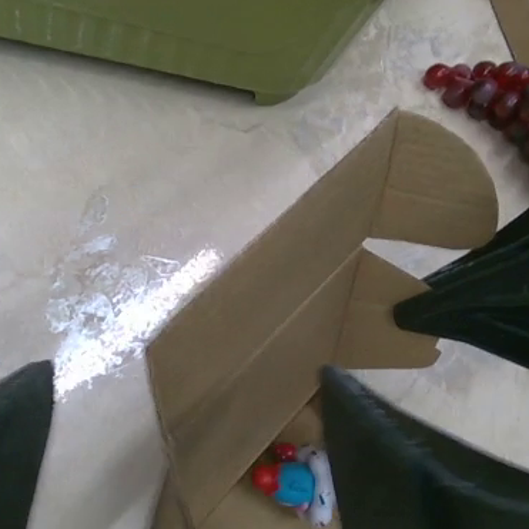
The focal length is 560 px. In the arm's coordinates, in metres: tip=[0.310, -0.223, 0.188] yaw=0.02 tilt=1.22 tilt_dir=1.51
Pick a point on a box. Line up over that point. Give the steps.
Box: at (302, 301)
Spot straight below the gripper: (122, 439)
Error right in the picture: about 0.045 m
Error up in the picture: about 0.033 m
Picture right, in the arm's axes = (cos(yaw), sin(yaw)) = (cos(0.02), sin(0.02)) = (1.000, 0.020)
Picture up, in the arm's axes = (-sin(yaw), cos(yaw)) = (-0.020, 1.000)
Move = error right * picture right + error up * picture up = 0.045 * (1.000, 0.020) + 0.033 * (-0.020, 1.000) = (0.044, 0.034) m
New position = tip + move = (0.310, -0.223) + (0.044, 0.034) = (0.354, -0.189) m
Distance to move = sqrt(0.044^2 + 0.034^2) = 0.056 m
Lined up already (within 0.02 m)? 0.056 >= 0.02, so no
